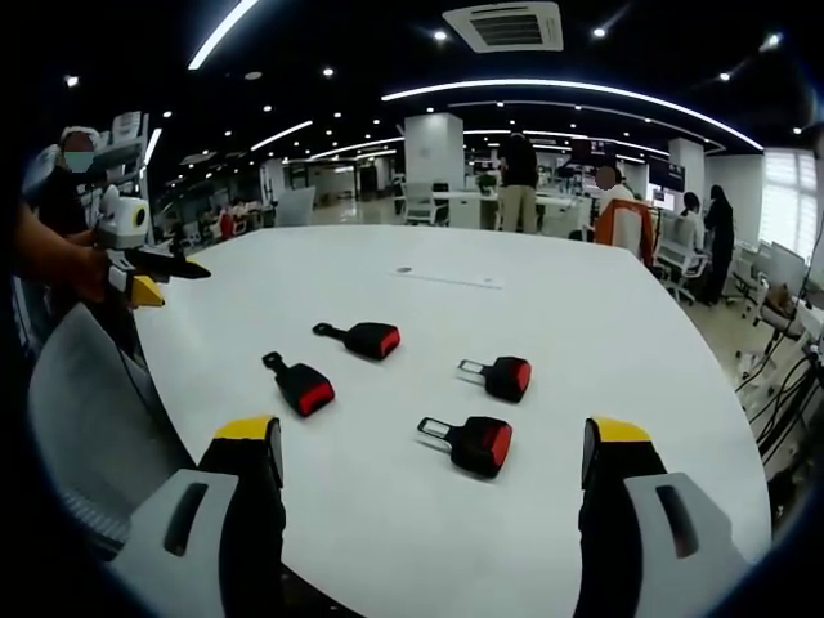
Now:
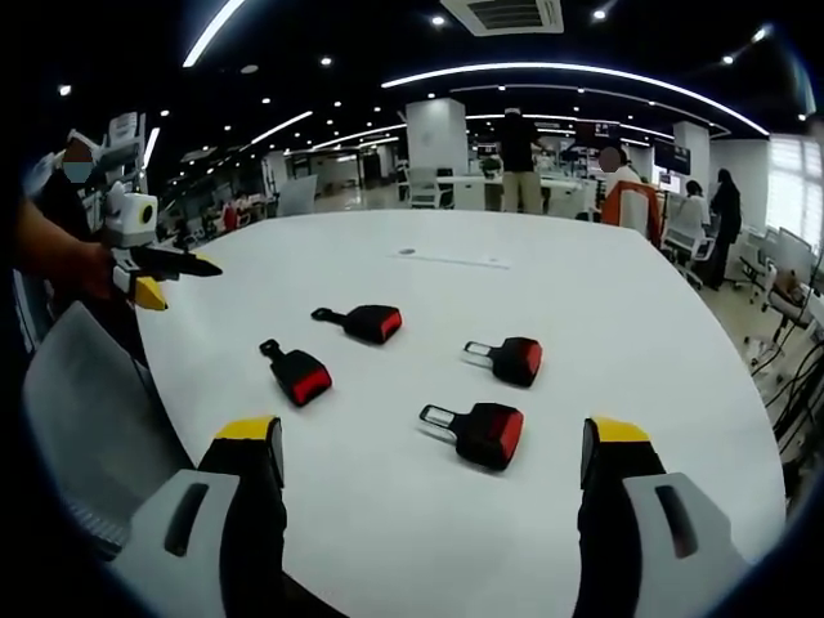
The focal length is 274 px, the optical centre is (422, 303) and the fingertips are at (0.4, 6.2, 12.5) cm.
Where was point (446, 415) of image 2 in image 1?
[442, 427]
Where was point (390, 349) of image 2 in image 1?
[389, 365]
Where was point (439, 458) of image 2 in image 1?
[435, 467]
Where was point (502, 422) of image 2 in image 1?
[493, 435]
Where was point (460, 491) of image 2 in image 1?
[454, 497]
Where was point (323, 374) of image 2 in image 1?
[327, 387]
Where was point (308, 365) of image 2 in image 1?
[312, 378]
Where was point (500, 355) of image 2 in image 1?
[492, 373]
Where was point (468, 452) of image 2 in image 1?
[462, 460]
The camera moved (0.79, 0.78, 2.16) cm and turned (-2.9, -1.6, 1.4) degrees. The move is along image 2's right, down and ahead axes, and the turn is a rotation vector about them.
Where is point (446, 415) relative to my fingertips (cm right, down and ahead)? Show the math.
Same point in image 1: (442, 427)
Lens distortion: small
With the camera's turn undone = (442, 427) rotated by (2.9, 1.6, -1.4) degrees = (452, 410)
Parallax in x = 452 - 446 = 6 px, too small to triangulate
Estimated depth ~ 23.4 cm
Right of the camera ~ 2.2 cm
Down from the camera ~ 10.2 cm
Offset = (right, down, depth) - fingertips = (2.2, 10.2, 23.4) - (0.4, 6.2, 12.5) = (1.8, 4.0, 10.9) cm
Would the fingertips close on that exact spot? no
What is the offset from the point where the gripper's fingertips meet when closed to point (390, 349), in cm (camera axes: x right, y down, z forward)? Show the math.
Same point in image 1: (389, 365)
Lens distortion: small
With the camera's turn undone = (389, 365) rotated by (2.9, 1.6, -1.4) degrees = (398, 351)
Parallax in x = 398 - 390 = 8 px, too small to triangulate
Estimated depth ~ 34.3 cm
Right of the camera = (x - centre x) * depth / focal length = (390 - 422) * 34.3 / 274 = -4.0 cm
Down from the camera = (y - centre y) * depth / focal length = (349 - 303) * 34.3 / 274 = 5.8 cm
Offset = (right, down, depth) - fingertips = (-4.0, 5.8, 34.3) - (0.4, 6.2, 12.5) = (-4.4, -0.4, 21.8) cm
Would the fingertips close on that exact spot? no
